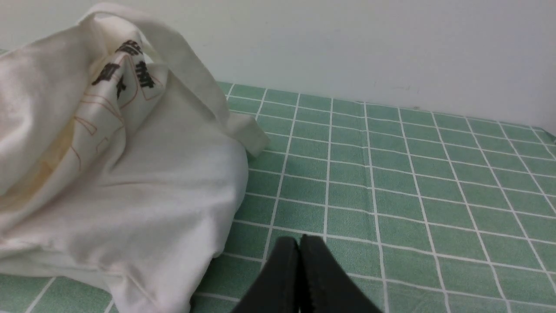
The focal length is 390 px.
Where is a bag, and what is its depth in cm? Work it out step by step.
Location: (130, 183)
Edges: (74, 279), (159, 22)
Size in the image = sqrt((159 - 74)^2 + (279 - 22)^2) = 271 px
Real size ≈ 18.4 cm
Distance = focal length * real size / size in the image = 390 * 18.4 / 271 = 26.5 cm
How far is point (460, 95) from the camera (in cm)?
54.9
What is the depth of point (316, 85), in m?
0.56
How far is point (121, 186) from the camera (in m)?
0.27
